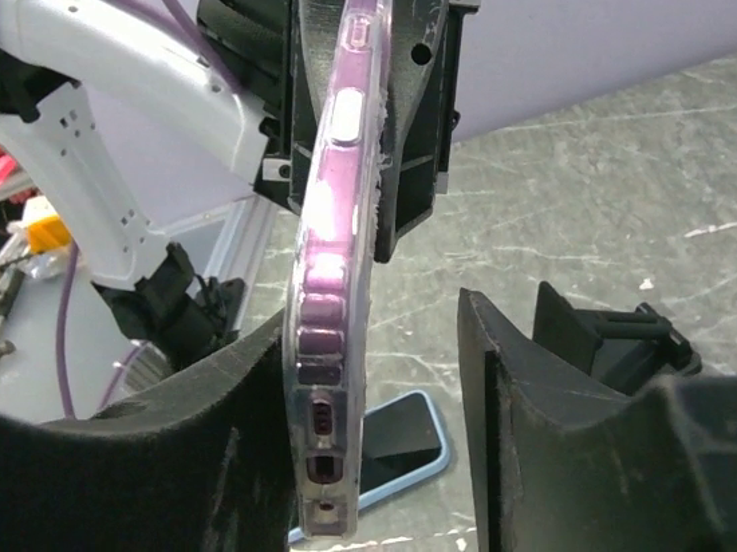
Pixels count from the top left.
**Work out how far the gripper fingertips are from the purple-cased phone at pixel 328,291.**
69 mm

